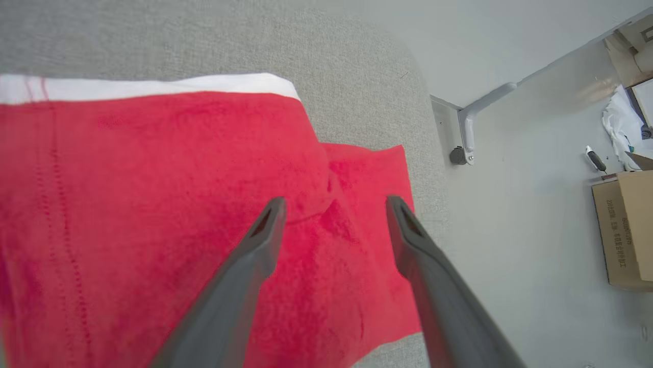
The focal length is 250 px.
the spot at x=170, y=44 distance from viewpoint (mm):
176
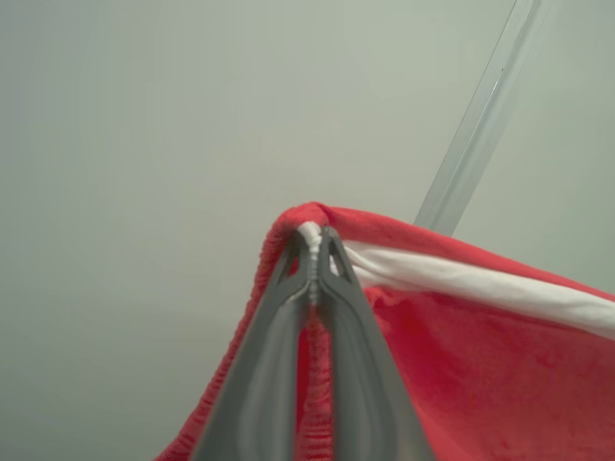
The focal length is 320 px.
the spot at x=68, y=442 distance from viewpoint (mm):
444
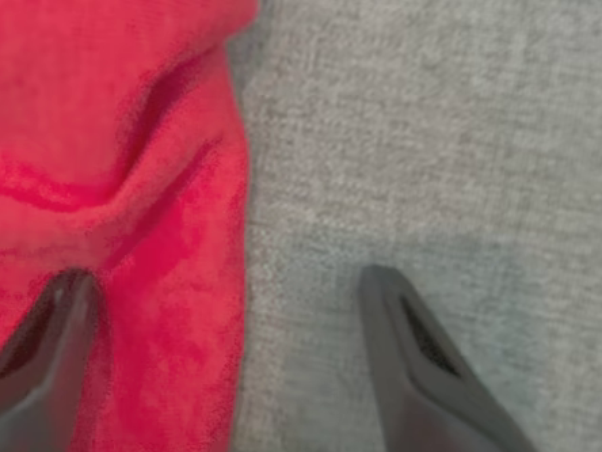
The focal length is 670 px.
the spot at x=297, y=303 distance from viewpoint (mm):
102
